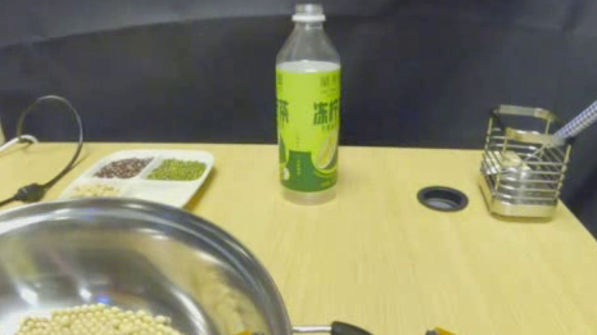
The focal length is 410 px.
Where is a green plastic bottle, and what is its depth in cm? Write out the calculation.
Position in the image: (304, 66)
Edges: (276, 103), (339, 103)
Size in the image = 339 − 276 = 63 px
Physical size ≈ 5.9 cm
Depth = focal length × physical size / size in the image = 410 × 5.9 / 63 = 38.4 cm
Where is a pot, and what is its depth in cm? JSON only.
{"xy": [122, 252], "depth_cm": 25.0}
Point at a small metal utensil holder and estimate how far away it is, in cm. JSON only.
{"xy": [527, 159], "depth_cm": 36.2}
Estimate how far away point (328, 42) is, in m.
0.363
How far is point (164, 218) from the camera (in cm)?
24.8
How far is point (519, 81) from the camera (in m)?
0.622
